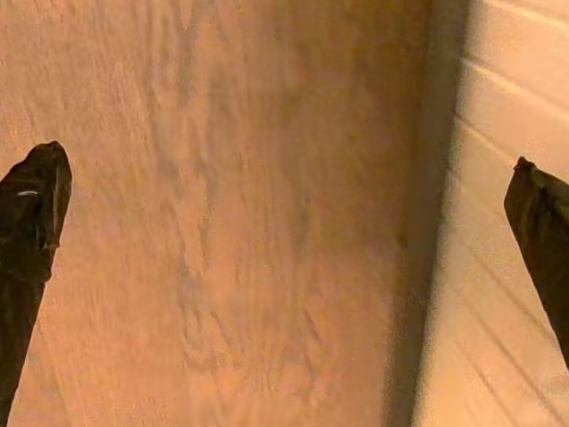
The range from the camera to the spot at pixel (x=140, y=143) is 46 centimeters.
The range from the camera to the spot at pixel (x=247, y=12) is 43 centimeters.
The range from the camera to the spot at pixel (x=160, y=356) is 58 centimeters.
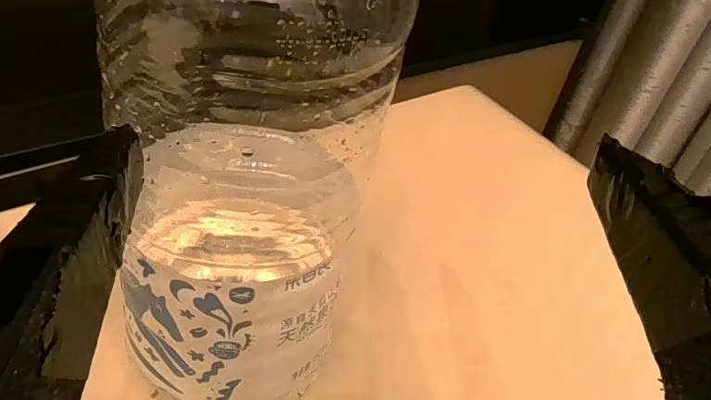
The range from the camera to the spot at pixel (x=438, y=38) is 61 centimeters.
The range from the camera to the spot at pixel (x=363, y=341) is 23 centimeters.
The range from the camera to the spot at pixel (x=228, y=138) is 12 centimeters.
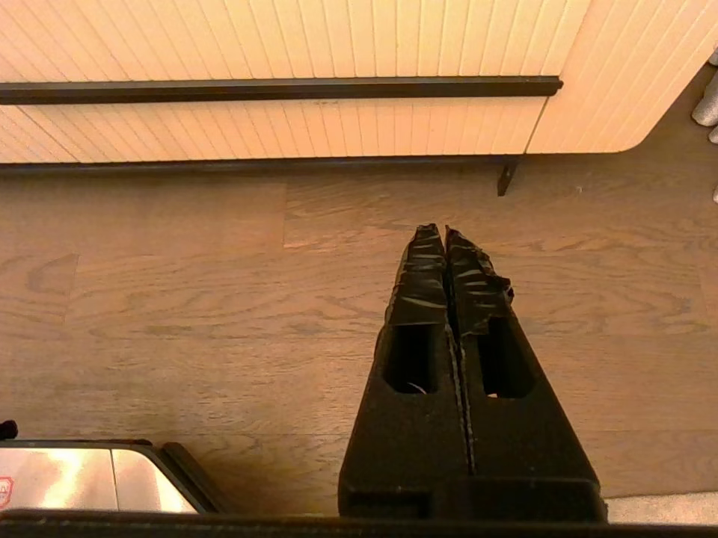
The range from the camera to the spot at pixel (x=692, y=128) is 75 centimeters.
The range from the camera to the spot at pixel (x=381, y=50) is 47 centimeters.
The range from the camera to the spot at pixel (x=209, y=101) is 55 centimeters.
